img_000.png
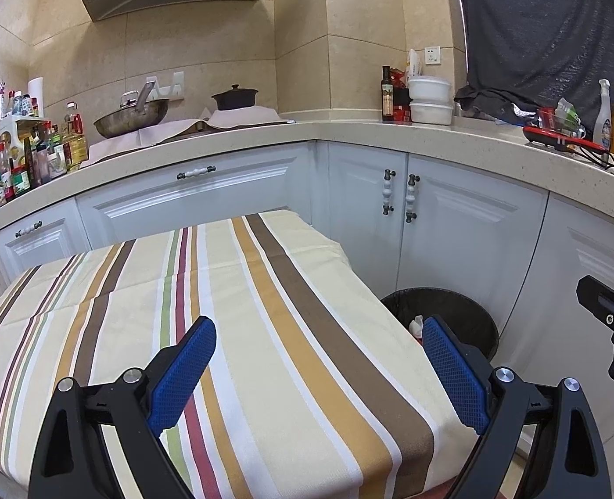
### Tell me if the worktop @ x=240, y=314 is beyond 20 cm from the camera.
yes

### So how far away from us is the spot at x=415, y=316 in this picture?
approximately 58.2 cm

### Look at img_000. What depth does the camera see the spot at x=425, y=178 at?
approximately 55.2 cm

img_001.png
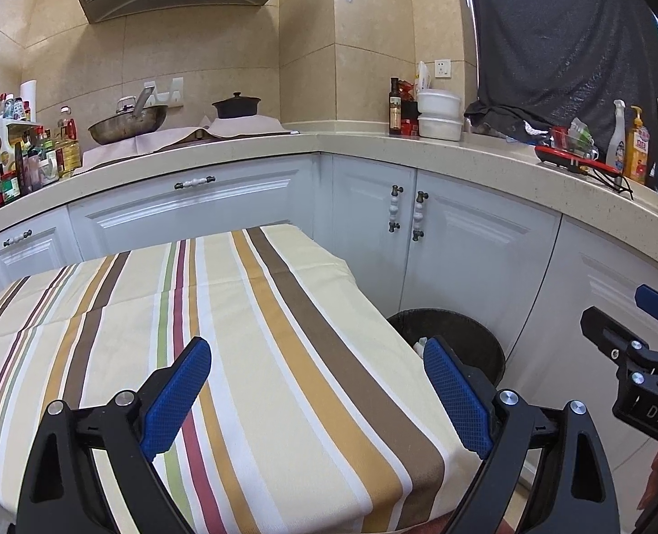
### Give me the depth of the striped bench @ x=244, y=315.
approximately 30.9 cm

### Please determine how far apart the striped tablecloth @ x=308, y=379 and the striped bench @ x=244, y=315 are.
approximately 11.9 cm

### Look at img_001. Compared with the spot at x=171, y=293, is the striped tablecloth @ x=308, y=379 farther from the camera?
no

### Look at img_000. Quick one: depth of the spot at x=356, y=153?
approximately 72.8 cm

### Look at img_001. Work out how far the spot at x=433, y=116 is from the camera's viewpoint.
approximately 87.4 cm

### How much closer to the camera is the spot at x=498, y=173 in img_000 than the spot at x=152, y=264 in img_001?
5.6 cm

